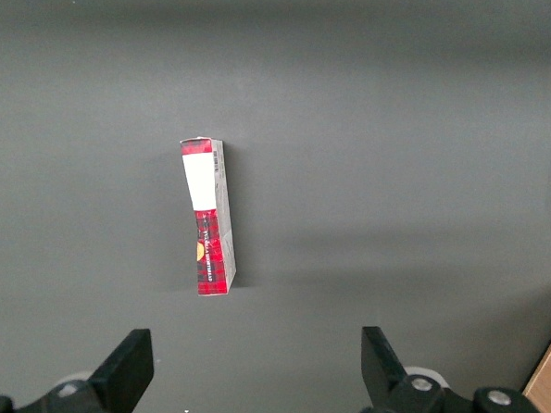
### Depth estimate for the surface at (x=381, y=120), please. (Unit: m) Round it.
0.51 m

### How far do you reckon the surface at (x=221, y=31) is from the red-and-grey carton at pixel (x=209, y=217) in m? Round it. Don't guess: give "skip" if it isn't shown.
0.25 m

### What is the distance between the camera and the surface at (x=472, y=372) in m? Round it.
0.58 m

